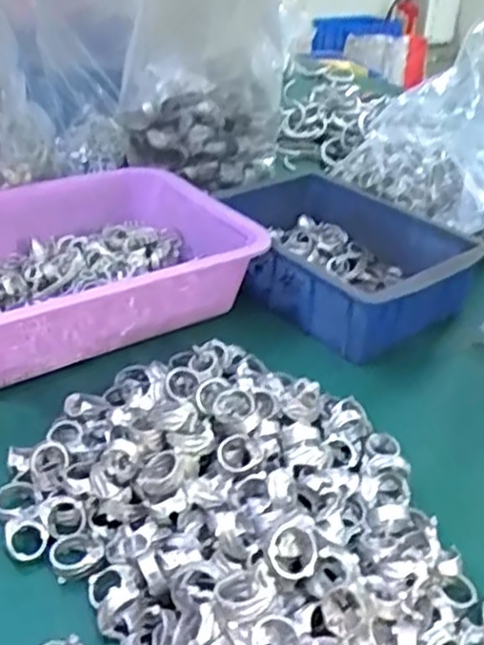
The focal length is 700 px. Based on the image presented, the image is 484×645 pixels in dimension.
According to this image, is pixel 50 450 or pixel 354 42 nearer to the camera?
pixel 50 450

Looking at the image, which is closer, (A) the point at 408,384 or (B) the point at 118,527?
(B) the point at 118,527

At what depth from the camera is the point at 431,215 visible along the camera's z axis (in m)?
0.741

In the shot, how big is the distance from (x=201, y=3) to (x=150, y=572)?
67.8 cm

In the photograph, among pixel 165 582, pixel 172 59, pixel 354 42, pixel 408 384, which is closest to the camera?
pixel 165 582

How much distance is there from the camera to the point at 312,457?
0.458m

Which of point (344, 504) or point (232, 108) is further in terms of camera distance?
point (232, 108)

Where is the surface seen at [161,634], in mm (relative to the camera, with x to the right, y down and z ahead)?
(-40, 155, 355)

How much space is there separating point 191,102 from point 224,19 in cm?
14.2

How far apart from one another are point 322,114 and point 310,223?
0.409m

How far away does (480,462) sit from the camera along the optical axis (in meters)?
0.525

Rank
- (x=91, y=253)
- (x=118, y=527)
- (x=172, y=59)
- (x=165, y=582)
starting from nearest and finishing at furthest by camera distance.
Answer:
1. (x=165, y=582)
2. (x=118, y=527)
3. (x=91, y=253)
4. (x=172, y=59)

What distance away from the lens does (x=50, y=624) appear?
0.396 metres

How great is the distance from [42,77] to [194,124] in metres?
0.249

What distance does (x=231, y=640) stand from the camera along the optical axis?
0.331 metres

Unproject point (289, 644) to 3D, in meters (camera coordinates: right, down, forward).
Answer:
(0.022, 0.149, 0.329)

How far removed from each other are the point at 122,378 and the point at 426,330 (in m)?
0.285

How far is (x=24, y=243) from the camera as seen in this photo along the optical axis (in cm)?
68.5

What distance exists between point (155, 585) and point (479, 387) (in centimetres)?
34.9

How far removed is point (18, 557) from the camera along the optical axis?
1.333 feet

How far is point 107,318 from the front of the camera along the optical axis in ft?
1.888

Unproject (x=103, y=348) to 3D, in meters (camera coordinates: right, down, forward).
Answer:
(-0.114, 0.021, 0.582)

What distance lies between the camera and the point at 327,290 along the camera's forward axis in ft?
1.957
